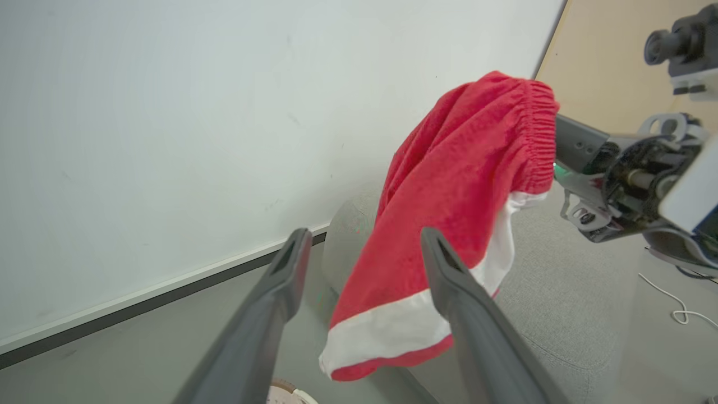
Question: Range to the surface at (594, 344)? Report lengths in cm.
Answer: 37.5 centimeters

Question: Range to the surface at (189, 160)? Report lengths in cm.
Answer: 55.5 centimeters

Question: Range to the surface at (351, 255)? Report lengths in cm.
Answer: 57.5 centimeters

